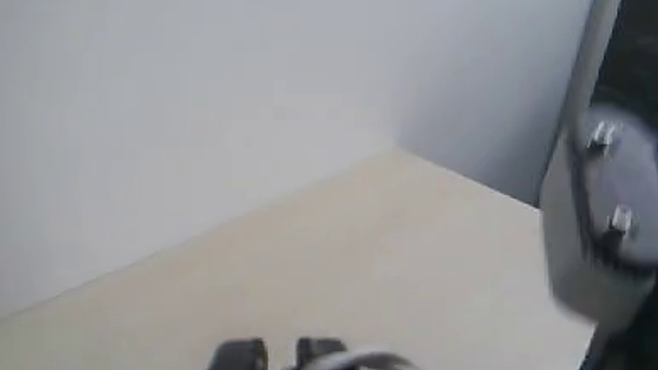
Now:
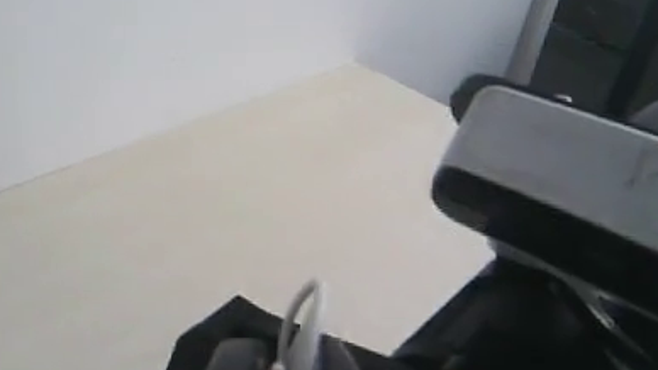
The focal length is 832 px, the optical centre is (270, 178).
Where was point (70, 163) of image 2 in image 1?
[121, 265]
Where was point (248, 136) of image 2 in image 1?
[293, 227]
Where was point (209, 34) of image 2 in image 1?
[250, 132]
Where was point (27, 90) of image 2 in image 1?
[78, 200]
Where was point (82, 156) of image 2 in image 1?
[132, 257]
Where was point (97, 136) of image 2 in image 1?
[146, 237]
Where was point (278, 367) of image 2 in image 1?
on the gripper
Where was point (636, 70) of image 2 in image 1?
out of view
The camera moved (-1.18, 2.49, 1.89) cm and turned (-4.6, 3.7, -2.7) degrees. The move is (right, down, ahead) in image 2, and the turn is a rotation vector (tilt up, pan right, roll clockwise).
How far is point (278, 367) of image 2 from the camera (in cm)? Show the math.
Match in image 1: it moves with the camera, so can't triangulate
Estimated depth ≈ 10.4 cm
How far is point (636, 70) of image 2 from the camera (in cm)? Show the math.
Match in image 1: out of view, so can't triangulate
Estimated depth ≈ 223.9 cm
